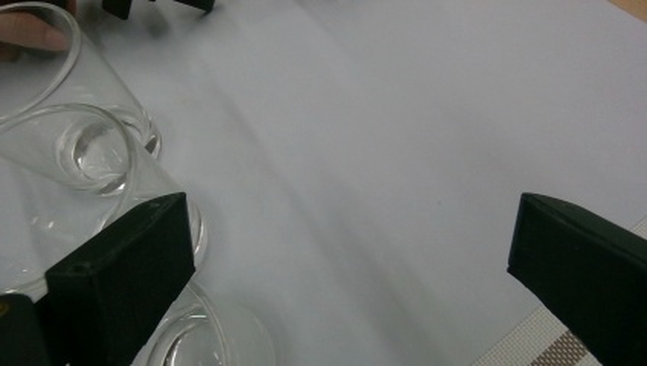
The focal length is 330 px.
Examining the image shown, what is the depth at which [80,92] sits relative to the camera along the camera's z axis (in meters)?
0.243

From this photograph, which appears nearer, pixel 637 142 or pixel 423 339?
pixel 423 339

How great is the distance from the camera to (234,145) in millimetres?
218

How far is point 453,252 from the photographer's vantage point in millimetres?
178

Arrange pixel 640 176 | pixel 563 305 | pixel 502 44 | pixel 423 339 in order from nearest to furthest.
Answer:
1. pixel 563 305
2. pixel 423 339
3. pixel 640 176
4. pixel 502 44

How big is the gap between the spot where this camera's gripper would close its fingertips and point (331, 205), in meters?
0.083

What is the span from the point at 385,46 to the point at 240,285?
191 mm

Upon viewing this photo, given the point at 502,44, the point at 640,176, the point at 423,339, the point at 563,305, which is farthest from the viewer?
the point at 502,44

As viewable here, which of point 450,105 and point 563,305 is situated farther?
point 450,105

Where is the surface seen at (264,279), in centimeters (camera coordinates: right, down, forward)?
(-3.1, 5.2, 18.1)

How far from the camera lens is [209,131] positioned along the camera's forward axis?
0.735 feet

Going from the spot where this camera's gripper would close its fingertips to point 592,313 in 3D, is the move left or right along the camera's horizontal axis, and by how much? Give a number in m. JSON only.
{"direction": "right", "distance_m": 0.047}

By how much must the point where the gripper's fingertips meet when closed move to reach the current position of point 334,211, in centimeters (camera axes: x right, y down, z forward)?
(-0.1, 0.8, 8.1)

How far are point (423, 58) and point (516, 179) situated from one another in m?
0.104

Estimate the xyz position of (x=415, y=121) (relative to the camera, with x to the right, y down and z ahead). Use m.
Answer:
(0.061, -0.040, 0.213)

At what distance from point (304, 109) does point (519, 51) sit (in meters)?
0.156

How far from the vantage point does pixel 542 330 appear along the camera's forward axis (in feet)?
0.523

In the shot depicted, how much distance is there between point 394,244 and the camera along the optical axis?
0.599 feet

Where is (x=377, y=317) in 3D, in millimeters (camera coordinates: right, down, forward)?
(28, 68, 168)

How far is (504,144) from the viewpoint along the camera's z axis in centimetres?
20.2

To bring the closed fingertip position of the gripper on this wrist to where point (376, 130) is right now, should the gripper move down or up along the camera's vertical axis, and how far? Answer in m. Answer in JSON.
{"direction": "up", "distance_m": 0.043}

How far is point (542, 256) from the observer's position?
3.13 inches

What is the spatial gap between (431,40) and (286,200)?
15.8 cm

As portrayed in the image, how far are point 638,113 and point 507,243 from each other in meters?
0.123

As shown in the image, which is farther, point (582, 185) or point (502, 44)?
point (502, 44)

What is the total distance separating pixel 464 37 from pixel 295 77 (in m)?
0.126

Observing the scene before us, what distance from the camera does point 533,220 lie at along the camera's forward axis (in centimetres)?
8.1
